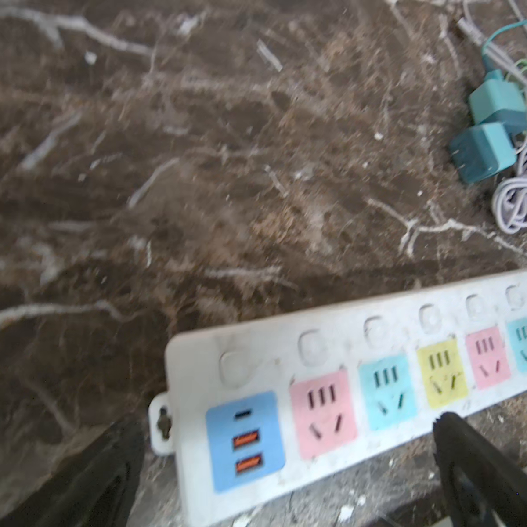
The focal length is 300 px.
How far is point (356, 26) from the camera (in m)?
0.264
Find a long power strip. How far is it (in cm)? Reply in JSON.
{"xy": [299, 392], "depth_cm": 15.2}
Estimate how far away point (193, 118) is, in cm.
19.3
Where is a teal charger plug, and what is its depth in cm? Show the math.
Location: (481, 149)
Opposite edges: (454, 162), (510, 139)
Size in the image = sqrt((510 - 454)^2 + (162 - 139)^2) = 61 px
True size: about 5.2 cm
Distance = focal length * true size / size in the image = 300 * 5.2 / 61 = 25.6 cm
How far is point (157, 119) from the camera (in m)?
0.185
